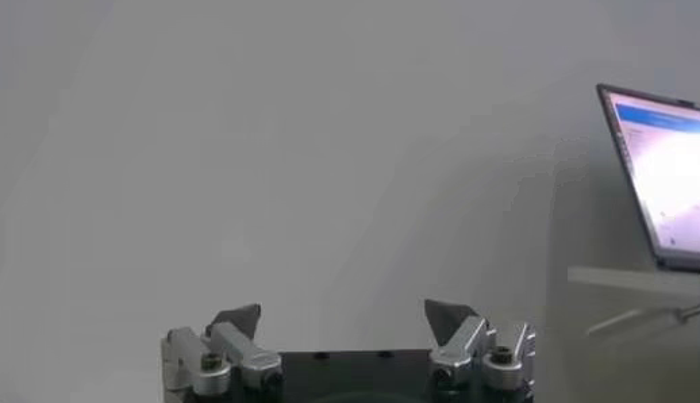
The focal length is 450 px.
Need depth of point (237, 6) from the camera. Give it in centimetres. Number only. 53.5
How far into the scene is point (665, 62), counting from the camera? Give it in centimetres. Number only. 75.4
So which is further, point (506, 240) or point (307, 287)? point (506, 240)
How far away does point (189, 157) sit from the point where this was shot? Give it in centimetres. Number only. 50.7
